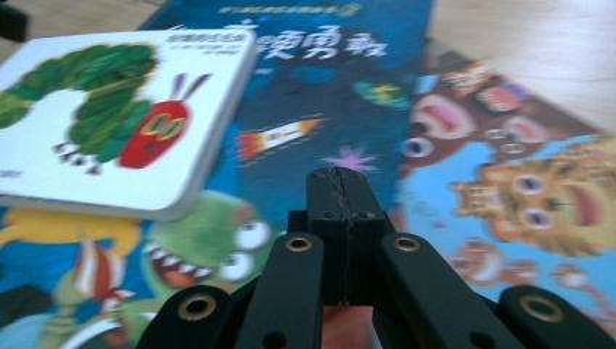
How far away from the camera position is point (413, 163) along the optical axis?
0.464ft

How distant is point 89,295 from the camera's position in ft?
0.401

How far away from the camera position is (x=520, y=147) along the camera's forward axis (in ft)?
0.448

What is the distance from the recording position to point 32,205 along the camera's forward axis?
0.149m

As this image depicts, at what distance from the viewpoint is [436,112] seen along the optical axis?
0.156 m

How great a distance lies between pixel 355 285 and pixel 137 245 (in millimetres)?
100

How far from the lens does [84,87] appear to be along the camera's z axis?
0.183m

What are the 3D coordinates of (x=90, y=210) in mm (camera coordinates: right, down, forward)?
(-97, 16, 141)

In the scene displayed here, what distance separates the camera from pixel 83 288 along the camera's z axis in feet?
0.409

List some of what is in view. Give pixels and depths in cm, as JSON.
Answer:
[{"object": "dinosaur cover", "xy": [180, 262], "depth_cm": 12.4}, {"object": "caterpillar book", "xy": [109, 109], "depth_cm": 16.8}]

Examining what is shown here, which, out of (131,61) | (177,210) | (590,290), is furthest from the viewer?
(131,61)

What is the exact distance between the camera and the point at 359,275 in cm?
7.5

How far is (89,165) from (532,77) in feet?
0.804

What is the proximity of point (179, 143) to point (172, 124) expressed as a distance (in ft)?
0.047

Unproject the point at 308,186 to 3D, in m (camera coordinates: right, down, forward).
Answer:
(0.000, 0.004, 0.090)

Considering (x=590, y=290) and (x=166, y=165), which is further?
(x=166, y=165)

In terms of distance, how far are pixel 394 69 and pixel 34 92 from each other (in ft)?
0.695

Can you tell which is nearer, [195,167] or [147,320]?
[147,320]
